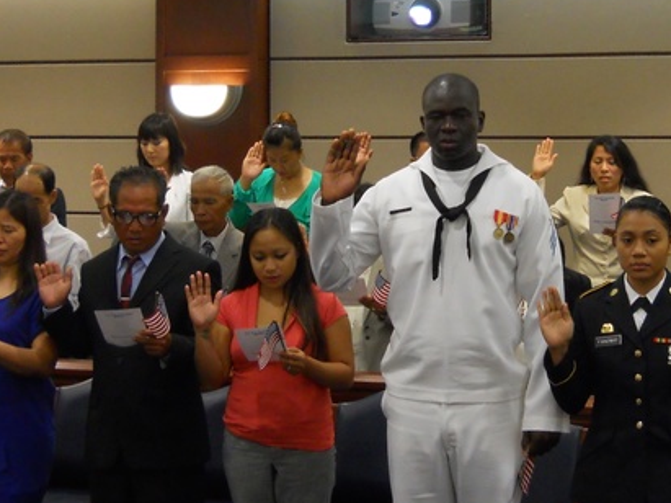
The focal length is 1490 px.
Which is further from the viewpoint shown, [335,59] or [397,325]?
[335,59]

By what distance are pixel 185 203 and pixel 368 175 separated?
6.32 ft

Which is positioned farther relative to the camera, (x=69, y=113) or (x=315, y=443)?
(x=69, y=113)

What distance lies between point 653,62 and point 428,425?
4409 mm

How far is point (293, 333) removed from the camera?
14.5 ft

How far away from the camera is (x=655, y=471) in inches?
142

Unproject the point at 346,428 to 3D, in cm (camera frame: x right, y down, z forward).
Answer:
(4, 59, 505)

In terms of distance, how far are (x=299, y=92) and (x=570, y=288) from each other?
2.70 m

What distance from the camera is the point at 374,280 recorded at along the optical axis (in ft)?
18.0

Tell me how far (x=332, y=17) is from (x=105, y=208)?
2.77 m

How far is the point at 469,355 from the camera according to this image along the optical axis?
3807 mm

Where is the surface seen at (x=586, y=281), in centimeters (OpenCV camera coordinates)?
(107, 13, 627)

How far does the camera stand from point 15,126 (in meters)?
9.13

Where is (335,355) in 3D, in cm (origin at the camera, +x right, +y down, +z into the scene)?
(0, 31, 446)

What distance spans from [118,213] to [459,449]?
4.53ft

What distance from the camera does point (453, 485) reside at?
3887 mm

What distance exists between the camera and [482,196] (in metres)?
3.84

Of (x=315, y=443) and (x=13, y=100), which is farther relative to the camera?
(x=13, y=100)

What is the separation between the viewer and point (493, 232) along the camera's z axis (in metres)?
3.82

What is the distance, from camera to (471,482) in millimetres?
3830

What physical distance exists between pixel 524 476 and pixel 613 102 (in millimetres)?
4236
